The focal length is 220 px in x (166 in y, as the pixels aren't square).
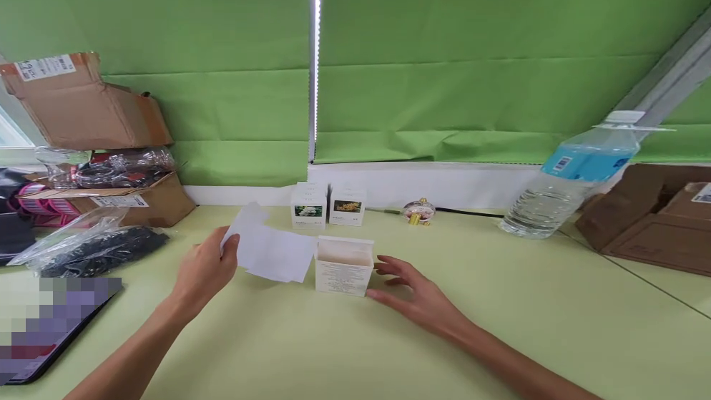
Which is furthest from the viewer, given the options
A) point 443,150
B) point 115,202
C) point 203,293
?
point 443,150

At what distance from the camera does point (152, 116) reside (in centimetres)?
41.6

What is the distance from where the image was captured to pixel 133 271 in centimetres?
33.9

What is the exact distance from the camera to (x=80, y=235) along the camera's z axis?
1.012 feet

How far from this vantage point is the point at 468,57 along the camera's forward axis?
0.527 metres

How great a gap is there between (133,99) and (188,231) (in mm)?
392

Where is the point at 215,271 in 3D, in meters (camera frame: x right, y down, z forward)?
(-0.173, 0.119, 0.244)

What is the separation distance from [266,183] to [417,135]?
0.428 m

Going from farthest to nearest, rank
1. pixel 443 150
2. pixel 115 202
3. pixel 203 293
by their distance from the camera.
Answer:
pixel 443 150 > pixel 115 202 > pixel 203 293

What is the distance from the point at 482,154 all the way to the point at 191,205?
0.835 metres

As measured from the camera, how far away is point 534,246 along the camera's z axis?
571 millimetres

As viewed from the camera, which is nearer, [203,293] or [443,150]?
[203,293]

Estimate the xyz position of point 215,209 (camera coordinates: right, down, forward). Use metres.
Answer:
(-0.407, 0.037, 0.578)

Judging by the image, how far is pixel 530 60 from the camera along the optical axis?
558 millimetres

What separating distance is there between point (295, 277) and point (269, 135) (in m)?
0.429

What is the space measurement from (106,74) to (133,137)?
234mm

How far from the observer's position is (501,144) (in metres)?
0.717

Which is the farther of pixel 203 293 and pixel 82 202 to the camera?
pixel 82 202

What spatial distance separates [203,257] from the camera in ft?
0.792

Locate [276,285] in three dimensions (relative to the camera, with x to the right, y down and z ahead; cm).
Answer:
(-13.0, 18.7, 34.8)

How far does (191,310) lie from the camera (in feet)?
0.713

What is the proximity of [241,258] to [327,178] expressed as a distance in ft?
1.108
